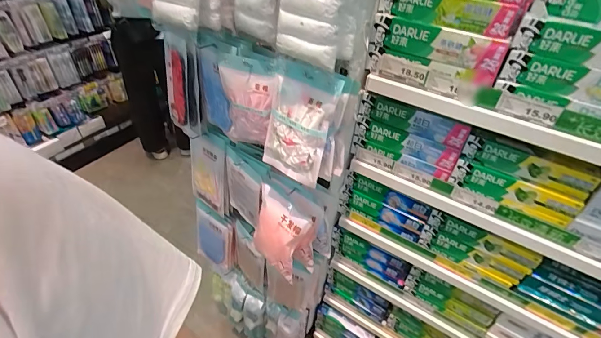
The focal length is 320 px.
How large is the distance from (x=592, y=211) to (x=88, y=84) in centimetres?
260.3

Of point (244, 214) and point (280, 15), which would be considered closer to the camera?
point (280, 15)

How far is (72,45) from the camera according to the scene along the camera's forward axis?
6.882 feet

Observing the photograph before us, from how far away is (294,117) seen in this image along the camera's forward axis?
0.56m

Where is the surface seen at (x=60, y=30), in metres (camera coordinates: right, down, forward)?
(-1.430, -0.826, 1.923)

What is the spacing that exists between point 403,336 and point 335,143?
0.86m

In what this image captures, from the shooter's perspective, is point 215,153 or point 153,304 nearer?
point 153,304

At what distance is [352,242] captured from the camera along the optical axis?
0.98 m

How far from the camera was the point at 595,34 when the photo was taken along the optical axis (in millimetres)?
487

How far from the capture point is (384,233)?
897 mm

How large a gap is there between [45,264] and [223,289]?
3.992 feet

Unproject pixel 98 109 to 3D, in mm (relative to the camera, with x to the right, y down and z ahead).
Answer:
(-1413, -415, 2253)

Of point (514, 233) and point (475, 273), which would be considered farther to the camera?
point (475, 273)

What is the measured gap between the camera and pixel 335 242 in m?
1.04

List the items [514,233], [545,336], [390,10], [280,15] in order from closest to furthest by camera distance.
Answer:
[280,15] → [390,10] → [514,233] → [545,336]

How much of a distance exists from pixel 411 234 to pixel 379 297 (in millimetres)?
356

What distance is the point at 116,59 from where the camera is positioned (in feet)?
7.05

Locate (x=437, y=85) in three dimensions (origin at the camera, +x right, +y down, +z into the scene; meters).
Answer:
(0.263, -0.161, 0.620)

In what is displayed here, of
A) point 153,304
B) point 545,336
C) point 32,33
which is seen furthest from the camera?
point 32,33

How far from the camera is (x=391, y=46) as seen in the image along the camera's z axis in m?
0.64

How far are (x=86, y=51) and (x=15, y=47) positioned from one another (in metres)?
0.37

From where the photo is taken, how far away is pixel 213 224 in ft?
3.45

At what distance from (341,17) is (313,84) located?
127 mm
